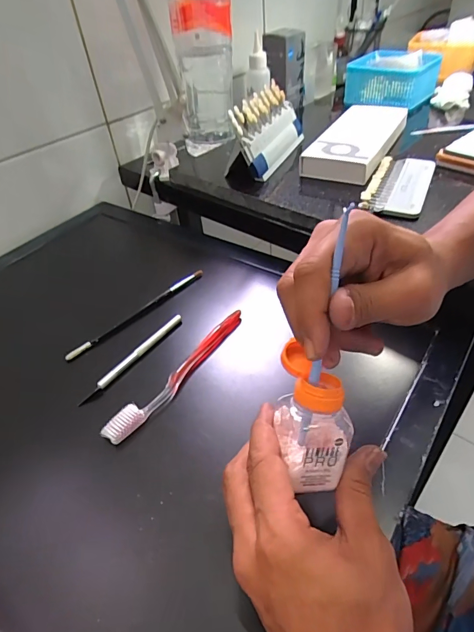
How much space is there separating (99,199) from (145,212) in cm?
9.3

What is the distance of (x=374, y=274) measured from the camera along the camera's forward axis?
0.803ft

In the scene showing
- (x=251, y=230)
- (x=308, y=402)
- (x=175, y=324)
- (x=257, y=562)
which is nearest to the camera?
(x=257, y=562)

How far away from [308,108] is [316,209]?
45.3cm

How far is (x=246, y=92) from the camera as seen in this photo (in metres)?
0.704

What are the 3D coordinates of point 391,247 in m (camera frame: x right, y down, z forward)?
(0.093, -0.041, 0.239)

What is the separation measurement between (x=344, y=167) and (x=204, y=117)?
292 mm

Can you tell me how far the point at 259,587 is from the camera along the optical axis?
199mm

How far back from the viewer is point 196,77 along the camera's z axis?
0.640 m

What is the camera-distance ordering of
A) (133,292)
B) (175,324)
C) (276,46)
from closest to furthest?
(175,324) → (133,292) → (276,46)

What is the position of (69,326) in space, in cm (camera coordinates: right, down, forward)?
(-25.2, 1.7, 60.6)

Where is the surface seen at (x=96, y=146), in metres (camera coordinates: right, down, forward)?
(-0.221, -0.267, 0.646)

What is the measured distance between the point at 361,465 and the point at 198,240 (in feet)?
1.378

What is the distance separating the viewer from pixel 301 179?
1.732ft

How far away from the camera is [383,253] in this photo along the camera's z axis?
240 mm

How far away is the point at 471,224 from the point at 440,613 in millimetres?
328

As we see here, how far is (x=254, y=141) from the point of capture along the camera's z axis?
0.526 metres

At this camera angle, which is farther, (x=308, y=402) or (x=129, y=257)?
(x=129, y=257)

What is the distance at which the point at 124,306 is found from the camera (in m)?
0.607

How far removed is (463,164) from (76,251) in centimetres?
54.2

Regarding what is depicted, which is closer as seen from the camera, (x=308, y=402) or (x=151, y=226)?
(x=308, y=402)

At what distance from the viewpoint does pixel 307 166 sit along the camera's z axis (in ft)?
1.725
